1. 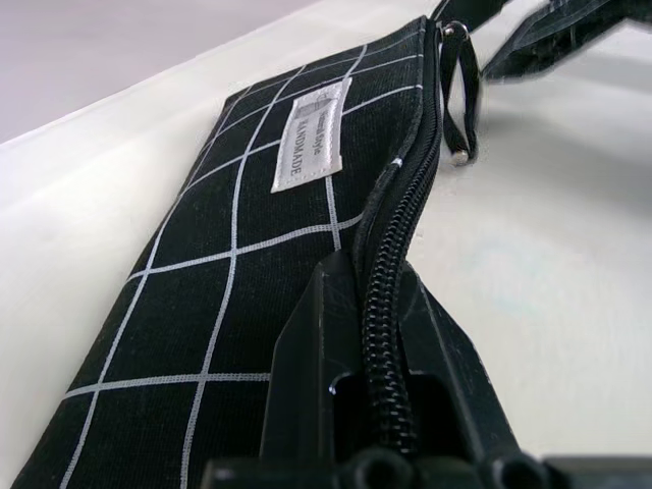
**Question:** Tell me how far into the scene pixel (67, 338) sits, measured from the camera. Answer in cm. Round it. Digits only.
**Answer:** 14

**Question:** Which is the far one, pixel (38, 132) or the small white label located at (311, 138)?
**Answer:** pixel (38, 132)

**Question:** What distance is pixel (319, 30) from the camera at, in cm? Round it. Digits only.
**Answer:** 38

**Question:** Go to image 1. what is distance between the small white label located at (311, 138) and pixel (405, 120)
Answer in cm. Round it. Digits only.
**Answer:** 4

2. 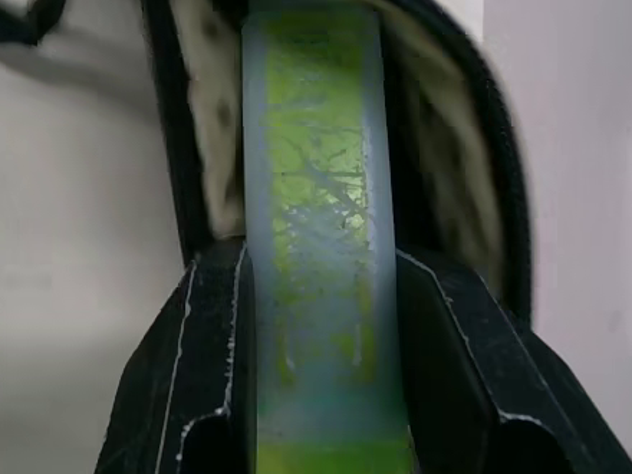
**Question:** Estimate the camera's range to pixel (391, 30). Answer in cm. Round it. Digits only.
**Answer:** 9

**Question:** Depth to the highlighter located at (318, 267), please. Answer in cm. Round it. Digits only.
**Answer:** 9

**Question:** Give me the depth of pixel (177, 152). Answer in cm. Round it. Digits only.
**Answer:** 10

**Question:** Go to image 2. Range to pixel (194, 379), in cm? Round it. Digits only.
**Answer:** 6

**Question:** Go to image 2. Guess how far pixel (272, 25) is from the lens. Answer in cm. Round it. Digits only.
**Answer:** 9

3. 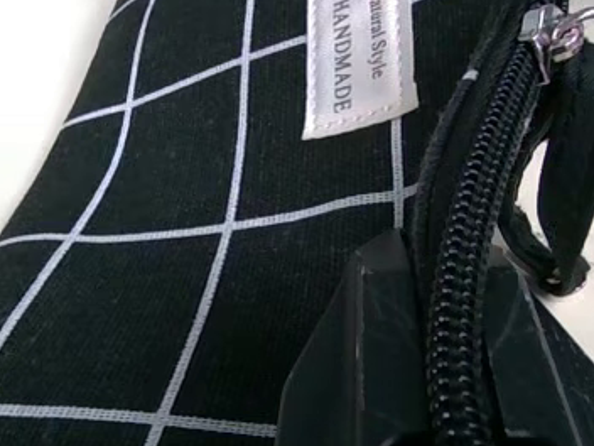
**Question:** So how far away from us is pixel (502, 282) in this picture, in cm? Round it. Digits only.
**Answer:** 7

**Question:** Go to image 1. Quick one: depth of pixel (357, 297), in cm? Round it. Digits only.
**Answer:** 7

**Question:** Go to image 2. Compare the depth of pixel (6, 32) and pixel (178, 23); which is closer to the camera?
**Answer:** pixel (178, 23)

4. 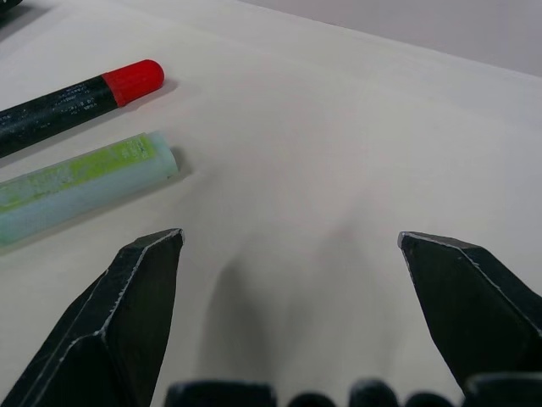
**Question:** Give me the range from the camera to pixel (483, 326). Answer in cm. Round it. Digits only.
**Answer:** 7

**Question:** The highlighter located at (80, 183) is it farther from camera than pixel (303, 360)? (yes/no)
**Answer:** yes

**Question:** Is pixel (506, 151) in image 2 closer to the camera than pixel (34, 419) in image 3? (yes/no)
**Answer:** yes

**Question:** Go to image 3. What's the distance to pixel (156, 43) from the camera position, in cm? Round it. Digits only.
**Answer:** 18

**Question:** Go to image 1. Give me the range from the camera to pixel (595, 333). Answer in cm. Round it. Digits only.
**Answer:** 15

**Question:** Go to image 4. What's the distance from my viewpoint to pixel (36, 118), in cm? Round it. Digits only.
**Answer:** 16

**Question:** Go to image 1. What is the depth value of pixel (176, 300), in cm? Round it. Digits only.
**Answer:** 13

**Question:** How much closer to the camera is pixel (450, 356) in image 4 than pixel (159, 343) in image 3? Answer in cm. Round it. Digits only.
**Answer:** 4

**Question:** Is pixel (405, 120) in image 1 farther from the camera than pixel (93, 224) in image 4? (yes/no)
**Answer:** no

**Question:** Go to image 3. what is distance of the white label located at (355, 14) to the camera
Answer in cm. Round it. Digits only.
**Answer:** 14

